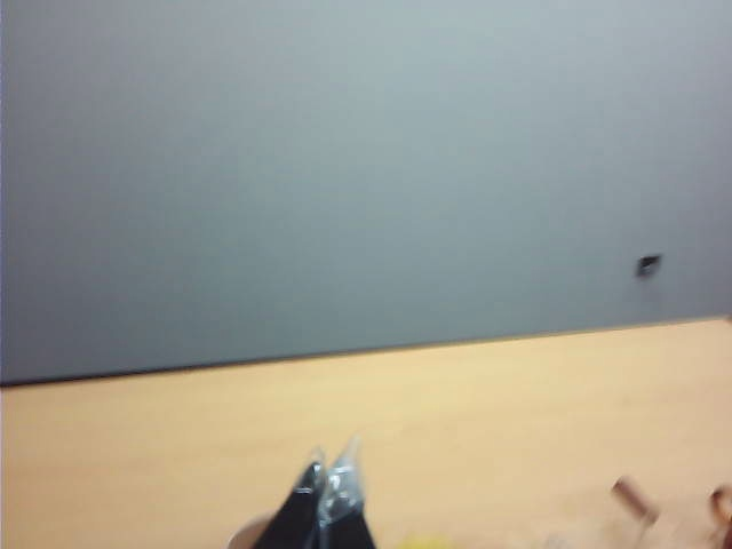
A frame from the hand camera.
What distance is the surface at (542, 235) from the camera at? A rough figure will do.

Roughly 2.0 m.

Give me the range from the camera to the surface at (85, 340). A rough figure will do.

Roughly 1.7 m.

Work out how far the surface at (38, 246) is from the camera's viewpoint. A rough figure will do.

Roughly 1.5 m.

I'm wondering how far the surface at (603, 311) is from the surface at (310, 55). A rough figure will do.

Roughly 1.6 m.

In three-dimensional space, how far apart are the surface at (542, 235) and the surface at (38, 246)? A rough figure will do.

Roughly 1.7 m.

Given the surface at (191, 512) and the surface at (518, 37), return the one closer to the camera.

The surface at (191, 512).

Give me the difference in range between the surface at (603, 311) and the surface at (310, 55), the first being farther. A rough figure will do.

Roughly 0.9 m.

